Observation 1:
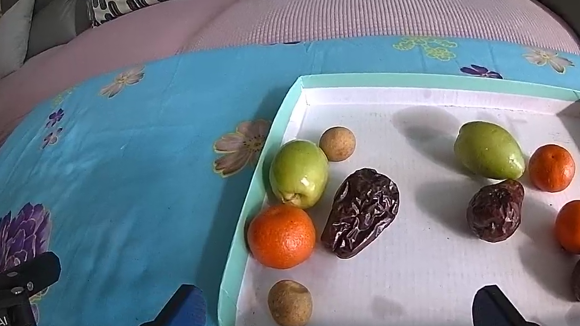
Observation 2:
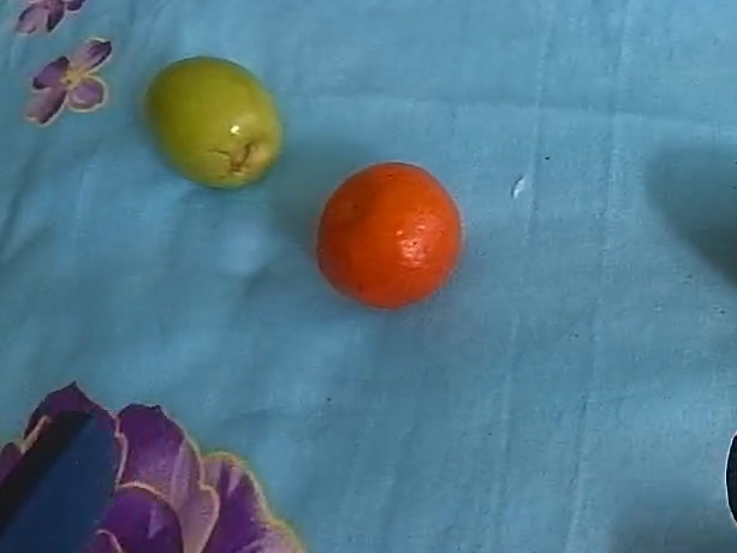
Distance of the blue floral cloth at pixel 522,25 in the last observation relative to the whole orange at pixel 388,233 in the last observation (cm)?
About 9.9 centimeters.
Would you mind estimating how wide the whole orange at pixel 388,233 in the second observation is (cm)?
About 3.8 centimeters.
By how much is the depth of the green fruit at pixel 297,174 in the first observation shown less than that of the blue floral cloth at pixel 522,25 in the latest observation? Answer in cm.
4.5 centimeters.
